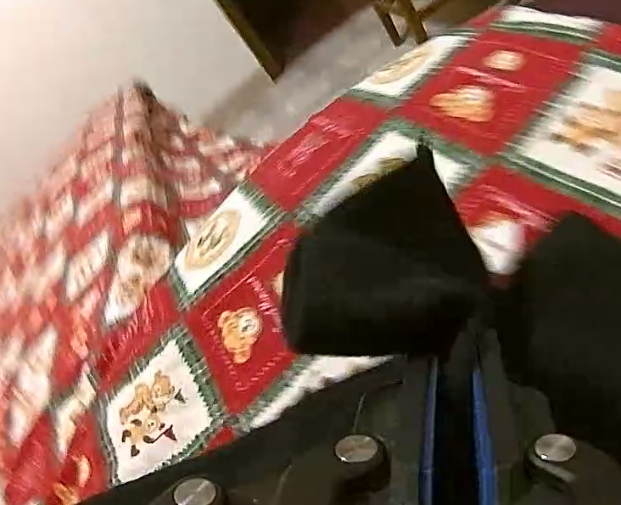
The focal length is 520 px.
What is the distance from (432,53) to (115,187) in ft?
1.804

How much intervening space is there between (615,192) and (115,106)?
1.297 meters

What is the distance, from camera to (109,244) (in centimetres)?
60.5

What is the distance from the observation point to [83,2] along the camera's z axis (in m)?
2.011

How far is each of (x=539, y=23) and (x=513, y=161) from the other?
0.138 metres

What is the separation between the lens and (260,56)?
2.436m

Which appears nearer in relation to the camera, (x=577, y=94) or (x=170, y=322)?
(x=577, y=94)

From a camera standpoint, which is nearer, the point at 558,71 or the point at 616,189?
the point at 616,189

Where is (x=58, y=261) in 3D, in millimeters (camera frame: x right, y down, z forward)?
(-374, 20, 706)

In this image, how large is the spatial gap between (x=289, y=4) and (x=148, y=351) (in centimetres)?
360.7

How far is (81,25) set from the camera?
204.6 centimetres

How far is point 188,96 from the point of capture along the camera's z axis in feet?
7.848

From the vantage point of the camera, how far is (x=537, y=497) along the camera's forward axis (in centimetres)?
6.7

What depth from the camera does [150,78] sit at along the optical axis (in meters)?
2.276

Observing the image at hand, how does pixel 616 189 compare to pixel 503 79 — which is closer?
pixel 616 189

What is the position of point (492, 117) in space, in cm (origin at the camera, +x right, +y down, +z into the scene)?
(10.6, -8.0, 28.7)

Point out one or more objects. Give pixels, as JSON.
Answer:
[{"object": "pants", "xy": [380, 270]}]

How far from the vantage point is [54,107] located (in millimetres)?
2134
